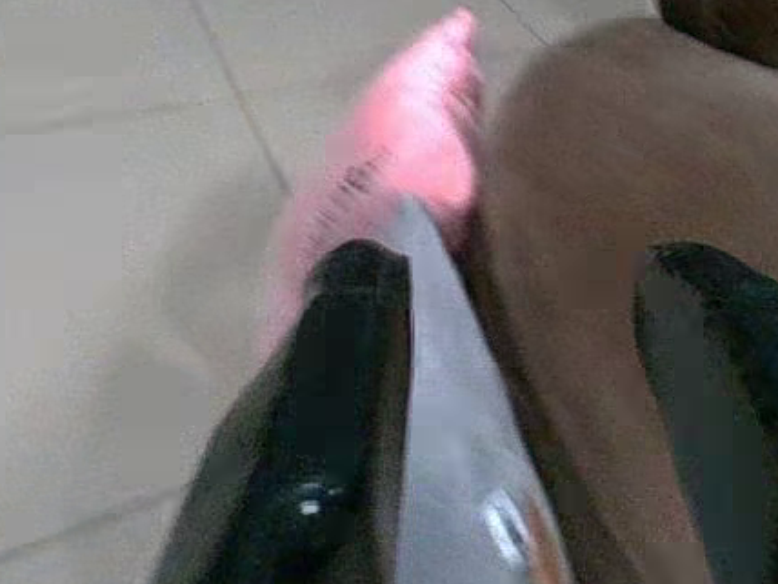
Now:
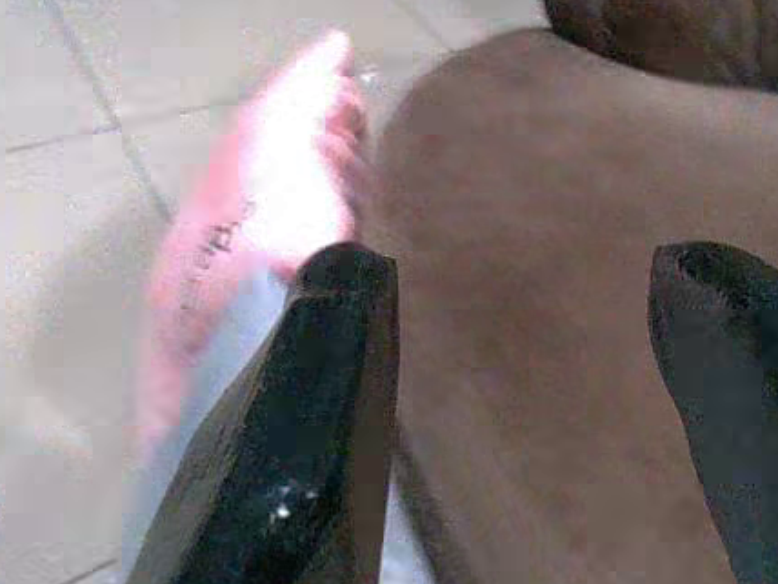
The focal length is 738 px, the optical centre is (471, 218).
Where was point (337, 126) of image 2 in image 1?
[459, 92]
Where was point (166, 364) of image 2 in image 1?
[290, 298]
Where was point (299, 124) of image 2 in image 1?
[426, 87]
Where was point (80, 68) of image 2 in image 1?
[208, 42]
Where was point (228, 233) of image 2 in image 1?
[364, 176]
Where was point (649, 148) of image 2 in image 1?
[754, 127]
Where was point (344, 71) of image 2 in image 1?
[466, 45]
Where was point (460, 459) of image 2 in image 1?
[570, 378]
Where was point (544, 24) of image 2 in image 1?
[656, 15]
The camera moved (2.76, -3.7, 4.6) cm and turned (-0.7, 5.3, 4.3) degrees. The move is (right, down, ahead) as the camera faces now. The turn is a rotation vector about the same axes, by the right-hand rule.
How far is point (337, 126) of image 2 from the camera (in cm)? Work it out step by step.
Same point in image 1: (459, 92)
Lens distortion: small
With the camera's turn undone = (459, 92) rotated by (0.7, -5.3, -4.3) degrees = (381, 86)
Disparity in x = 381 − 337 = 44 px
Pixels from centre = 381 − 471 = -90 px
Depth = (focal length × move right − pixels from centre × move ahead) ÷ disparity = (738 × 2.76 − (-90) × 4.6) ÷ 44 = (2036.88 − (-414)) ÷ 44 = 2450.88 ÷ 44 = 55.7 cm
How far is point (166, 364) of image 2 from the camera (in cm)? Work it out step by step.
Same point in image 1: (290, 298)
Lens distortion: small
With the camera's turn undone = (290, 298) rotated by (0.7, -5.3, -4.3) degrees = (223, 307)
Disparity in x = 223 − 166 = 57 px
Pixels from centre = 223 − 471 = -248 px
Depth = (focal length × move right − pixels from centre × move ahead) ÷ disparity = (738 × 2.76 − (-248) × 4.6) ÷ 57 = (2036.88 − (-1140.8)) ÷ 57 = 3177.68 ÷ 57 = 55.7 cm
